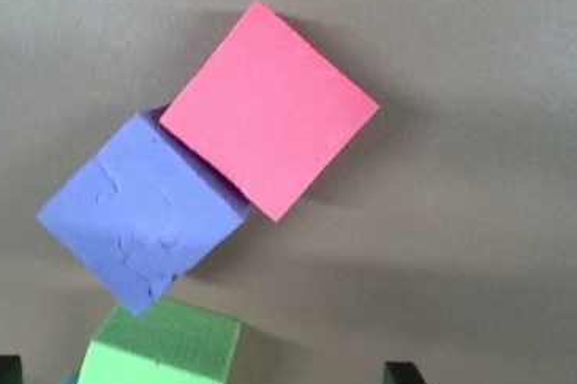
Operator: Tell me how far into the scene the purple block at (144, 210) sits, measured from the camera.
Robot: approx. 9.6 in
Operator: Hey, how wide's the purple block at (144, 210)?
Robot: approx. 2.5 in
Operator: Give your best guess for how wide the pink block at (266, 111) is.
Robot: approx. 2.3 in
